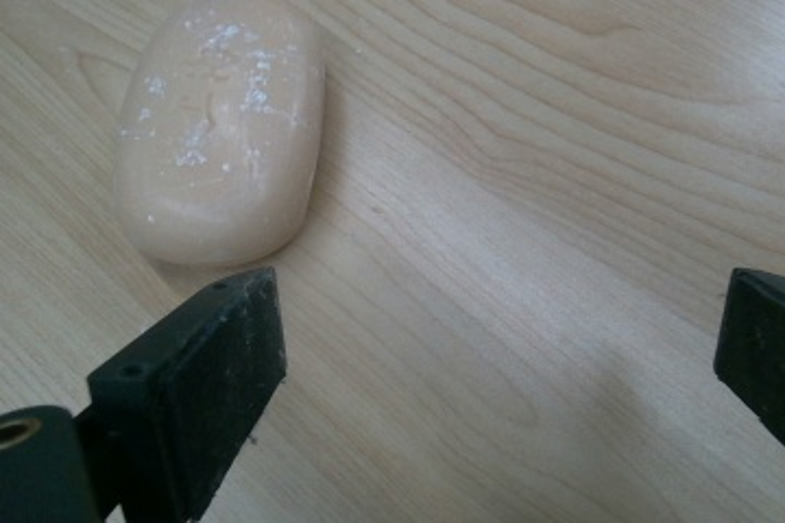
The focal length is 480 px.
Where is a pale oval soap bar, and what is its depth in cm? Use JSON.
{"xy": [219, 131], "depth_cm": 12.5}
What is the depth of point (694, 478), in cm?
11.7
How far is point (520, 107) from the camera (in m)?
0.157
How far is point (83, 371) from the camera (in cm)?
13.1
